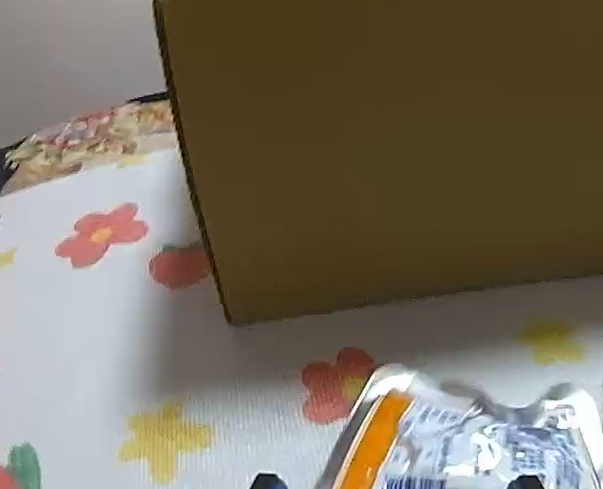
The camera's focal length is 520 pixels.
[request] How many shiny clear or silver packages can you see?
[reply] Just one.
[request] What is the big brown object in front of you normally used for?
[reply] It looks like a cardboard box, which is normally used for storing or carrying things.
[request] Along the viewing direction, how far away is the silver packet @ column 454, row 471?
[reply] Looks like 0.112 meters.
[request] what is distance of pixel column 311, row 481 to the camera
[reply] I'd say 0.138 meters.
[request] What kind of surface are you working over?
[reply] I'm working over a white surface printed with colourful flowers and fruit.
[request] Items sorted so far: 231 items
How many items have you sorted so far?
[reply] I have sorted 231 items so far.
